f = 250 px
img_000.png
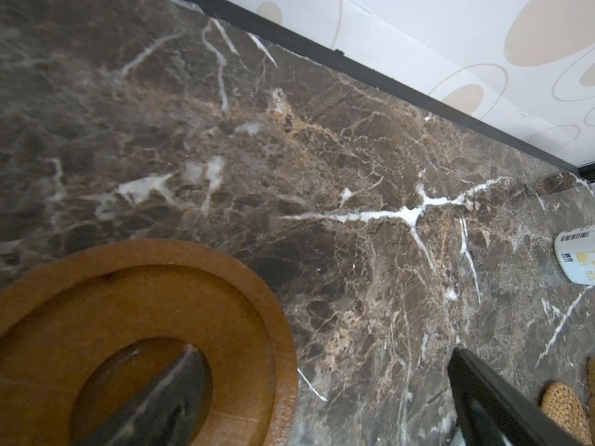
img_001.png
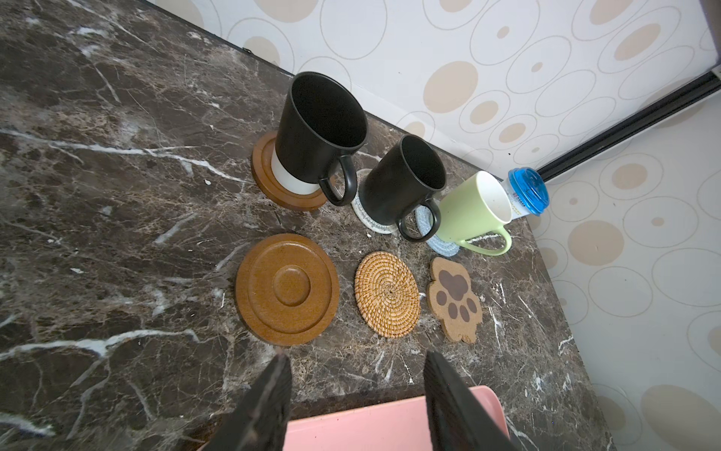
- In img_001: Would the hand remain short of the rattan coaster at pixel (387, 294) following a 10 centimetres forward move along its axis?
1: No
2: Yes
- 2: Yes
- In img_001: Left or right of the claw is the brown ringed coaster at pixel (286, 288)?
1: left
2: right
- 1: left
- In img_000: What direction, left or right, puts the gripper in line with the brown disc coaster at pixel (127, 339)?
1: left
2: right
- 1: left
